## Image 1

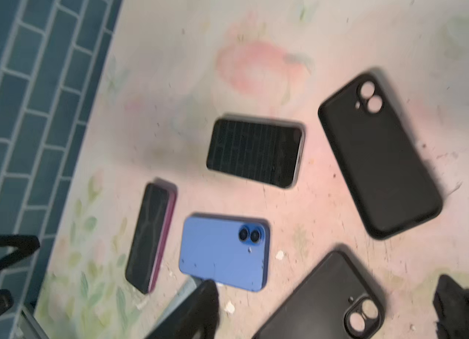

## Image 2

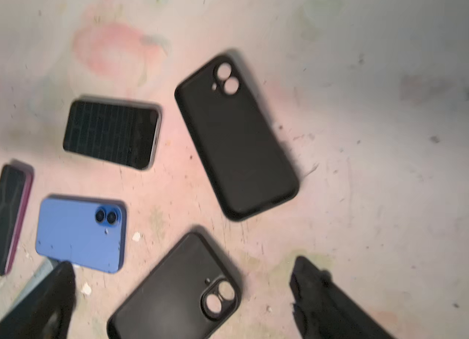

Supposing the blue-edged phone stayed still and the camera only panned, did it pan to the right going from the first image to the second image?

Yes.

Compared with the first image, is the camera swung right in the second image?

Yes.

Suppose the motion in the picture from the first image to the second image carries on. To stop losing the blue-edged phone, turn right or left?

Left.

